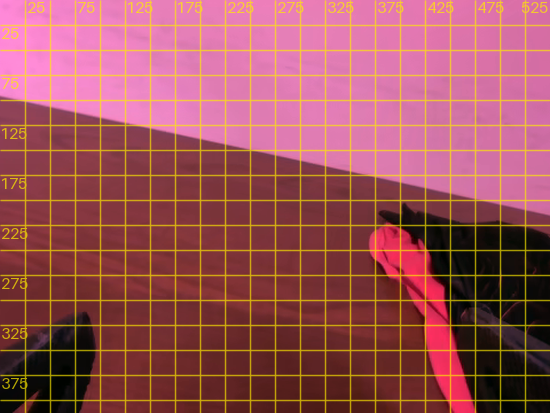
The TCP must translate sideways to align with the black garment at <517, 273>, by 10.0 in to the right.
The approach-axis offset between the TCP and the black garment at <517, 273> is 9.9 in.
